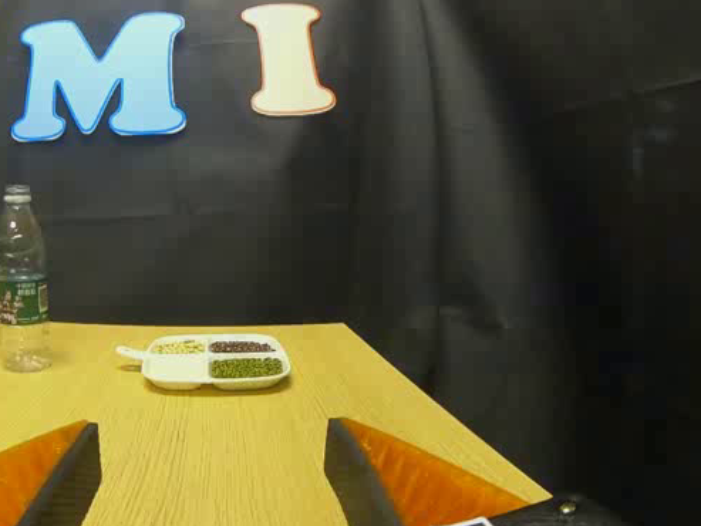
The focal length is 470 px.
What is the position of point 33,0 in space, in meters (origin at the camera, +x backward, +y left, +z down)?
(-0.644, 0.606, -0.631)

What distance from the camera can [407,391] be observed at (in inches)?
18.44

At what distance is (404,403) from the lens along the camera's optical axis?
437mm

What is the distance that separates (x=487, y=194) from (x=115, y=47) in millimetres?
748

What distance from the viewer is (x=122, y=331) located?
2.047 ft

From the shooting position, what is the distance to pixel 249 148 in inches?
31.89

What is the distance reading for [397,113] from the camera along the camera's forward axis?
2.727 ft

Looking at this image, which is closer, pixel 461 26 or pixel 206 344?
pixel 206 344

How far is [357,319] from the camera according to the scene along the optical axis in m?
0.890

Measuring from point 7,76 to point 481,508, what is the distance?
3.264ft

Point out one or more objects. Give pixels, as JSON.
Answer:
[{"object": "clear plastic bottle", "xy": [23, 280]}]

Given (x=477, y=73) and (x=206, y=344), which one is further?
(x=477, y=73)

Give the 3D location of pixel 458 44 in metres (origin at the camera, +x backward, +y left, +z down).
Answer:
(-0.779, -0.229, -0.457)

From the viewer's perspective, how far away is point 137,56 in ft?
2.402

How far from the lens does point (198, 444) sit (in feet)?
1.050

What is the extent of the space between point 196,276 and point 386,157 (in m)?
0.429

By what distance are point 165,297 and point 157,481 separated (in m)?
0.573

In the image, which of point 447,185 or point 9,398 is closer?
point 9,398
